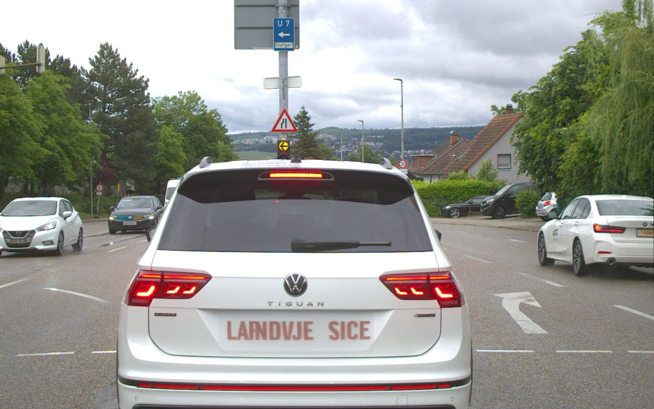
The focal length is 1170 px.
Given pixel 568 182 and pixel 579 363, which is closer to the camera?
pixel 579 363

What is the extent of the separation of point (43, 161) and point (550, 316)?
57567mm

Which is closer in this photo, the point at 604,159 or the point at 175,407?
the point at 175,407

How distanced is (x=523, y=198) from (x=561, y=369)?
52.1 m

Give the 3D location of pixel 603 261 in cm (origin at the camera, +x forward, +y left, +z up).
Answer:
(1966, -469, -102)

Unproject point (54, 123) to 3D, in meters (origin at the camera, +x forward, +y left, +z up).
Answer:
(68.24, 15.81, 4.45)

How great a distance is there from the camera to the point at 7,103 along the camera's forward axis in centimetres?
6533

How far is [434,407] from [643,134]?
94.9ft

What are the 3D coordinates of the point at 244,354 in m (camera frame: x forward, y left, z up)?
(5.44, 0.38, -0.71)

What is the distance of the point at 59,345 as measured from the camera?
11.5 metres

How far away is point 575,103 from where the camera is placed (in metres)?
46.7

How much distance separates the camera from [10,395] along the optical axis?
28.6 feet

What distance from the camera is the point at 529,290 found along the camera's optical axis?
17414mm

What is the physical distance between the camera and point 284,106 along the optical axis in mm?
35319

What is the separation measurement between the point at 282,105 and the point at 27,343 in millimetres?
24361

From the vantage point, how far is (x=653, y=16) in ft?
114

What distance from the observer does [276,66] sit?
35.3 meters

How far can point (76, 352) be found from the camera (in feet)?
35.5

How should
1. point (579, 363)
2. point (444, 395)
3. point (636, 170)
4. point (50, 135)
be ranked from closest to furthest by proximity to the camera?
point (444, 395), point (579, 363), point (636, 170), point (50, 135)

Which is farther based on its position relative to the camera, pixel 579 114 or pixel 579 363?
pixel 579 114

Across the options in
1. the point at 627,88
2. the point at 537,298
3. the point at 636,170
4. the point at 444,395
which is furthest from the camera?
the point at 636,170

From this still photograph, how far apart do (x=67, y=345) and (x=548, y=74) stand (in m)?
39.9

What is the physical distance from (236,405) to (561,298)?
11.7m
